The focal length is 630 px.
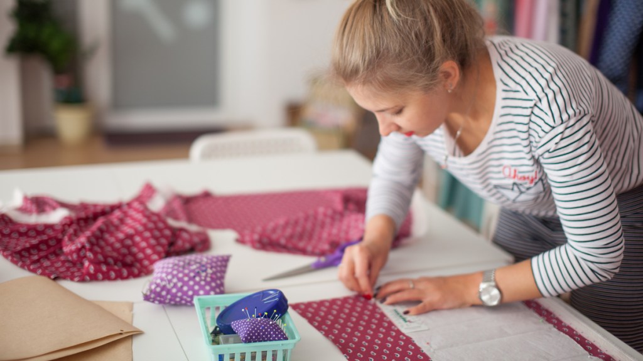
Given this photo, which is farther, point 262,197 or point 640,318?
point 262,197

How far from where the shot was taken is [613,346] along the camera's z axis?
3.67ft

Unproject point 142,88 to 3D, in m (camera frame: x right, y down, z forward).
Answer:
(-1.26, -0.65, 4.45)

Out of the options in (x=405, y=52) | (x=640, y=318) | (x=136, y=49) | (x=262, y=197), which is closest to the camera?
(x=405, y=52)

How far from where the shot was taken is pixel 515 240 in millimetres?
1527

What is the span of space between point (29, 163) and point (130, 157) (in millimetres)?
592

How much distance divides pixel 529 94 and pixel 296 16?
132 inches

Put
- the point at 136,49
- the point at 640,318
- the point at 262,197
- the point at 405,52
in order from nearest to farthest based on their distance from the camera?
the point at 405,52 → the point at 640,318 → the point at 262,197 → the point at 136,49

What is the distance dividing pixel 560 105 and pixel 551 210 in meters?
0.35

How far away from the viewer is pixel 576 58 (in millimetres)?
1185

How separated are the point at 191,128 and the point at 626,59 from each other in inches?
121

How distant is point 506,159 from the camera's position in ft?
3.96

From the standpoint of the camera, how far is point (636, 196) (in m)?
1.31

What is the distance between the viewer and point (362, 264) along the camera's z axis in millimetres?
1285

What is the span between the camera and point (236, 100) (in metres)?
4.74

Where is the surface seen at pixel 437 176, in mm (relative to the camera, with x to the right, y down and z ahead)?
(575, -20, 3121)

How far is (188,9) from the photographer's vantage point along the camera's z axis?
4.42m

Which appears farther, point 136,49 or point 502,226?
point 136,49

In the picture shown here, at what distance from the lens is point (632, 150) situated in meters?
1.24

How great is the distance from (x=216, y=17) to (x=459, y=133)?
355 centimetres

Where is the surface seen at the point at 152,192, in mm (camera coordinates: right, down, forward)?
(-436, 30, 1629)

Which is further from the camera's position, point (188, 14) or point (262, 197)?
point (188, 14)

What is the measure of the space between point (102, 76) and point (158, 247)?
3.27 meters
